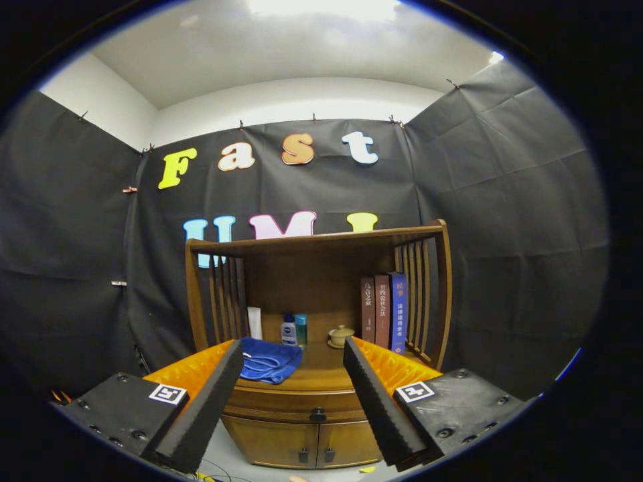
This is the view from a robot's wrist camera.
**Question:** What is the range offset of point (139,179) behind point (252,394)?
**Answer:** Point (139,179) is farther by 70.9 centimeters.

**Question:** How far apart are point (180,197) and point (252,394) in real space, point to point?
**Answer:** I'd say 125.2 centimeters.

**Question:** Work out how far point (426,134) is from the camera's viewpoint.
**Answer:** I'd estimate 119.9 centimeters.

